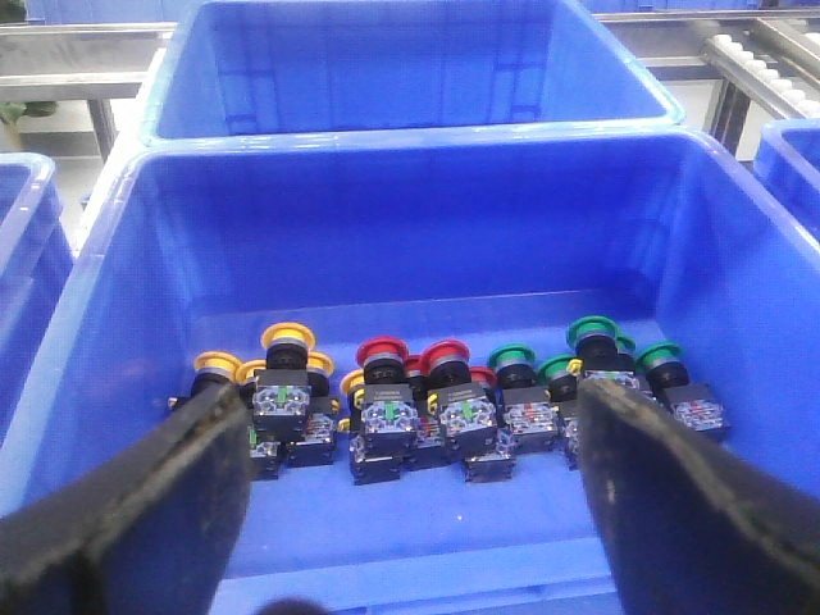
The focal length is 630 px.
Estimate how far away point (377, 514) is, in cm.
41.3
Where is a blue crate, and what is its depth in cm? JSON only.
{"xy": [505, 69], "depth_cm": 76.0}
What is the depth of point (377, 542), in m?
0.399
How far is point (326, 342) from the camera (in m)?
0.519
